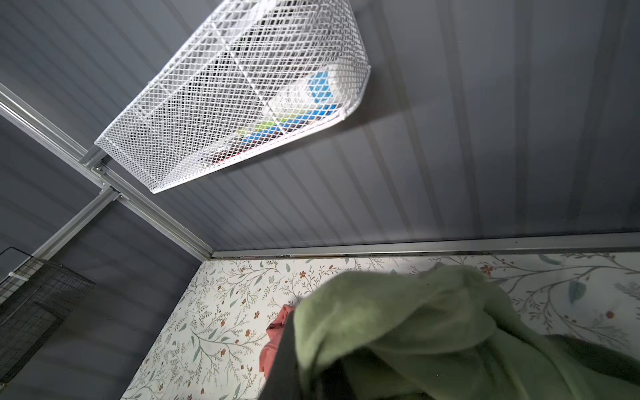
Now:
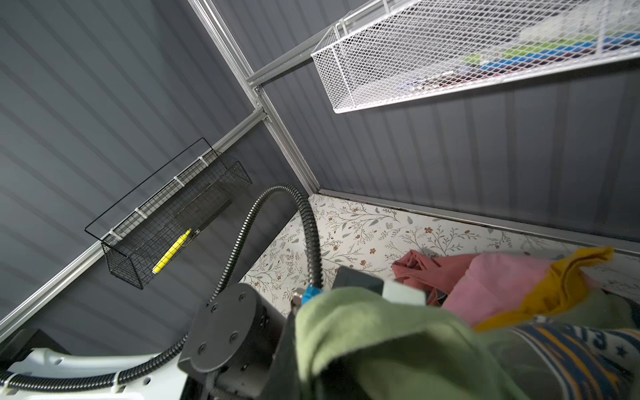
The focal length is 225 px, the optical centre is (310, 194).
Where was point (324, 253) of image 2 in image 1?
[211, 334]
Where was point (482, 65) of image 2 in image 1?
[244, 138]
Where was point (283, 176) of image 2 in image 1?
[161, 253]
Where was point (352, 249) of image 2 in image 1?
[238, 318]
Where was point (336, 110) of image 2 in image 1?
[153, 191]
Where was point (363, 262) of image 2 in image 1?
[248, 332]
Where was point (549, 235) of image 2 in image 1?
[387, 252]
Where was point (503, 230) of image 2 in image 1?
[356, 257]
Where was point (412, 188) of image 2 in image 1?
[285, 234]
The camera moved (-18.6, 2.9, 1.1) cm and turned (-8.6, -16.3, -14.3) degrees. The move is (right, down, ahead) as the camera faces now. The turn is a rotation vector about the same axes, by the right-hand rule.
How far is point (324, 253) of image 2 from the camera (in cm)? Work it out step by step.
In image 1: (211, 334)
Lens distortion: small, but non-square pixels can throw off triangulation
Depth ≈ 67.4 cm
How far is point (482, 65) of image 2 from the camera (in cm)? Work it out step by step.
In image 1: (244, 138)
Lens distortion: small, but non-square pixels can throw off triangulation
Depth ≈ 26.7 cm
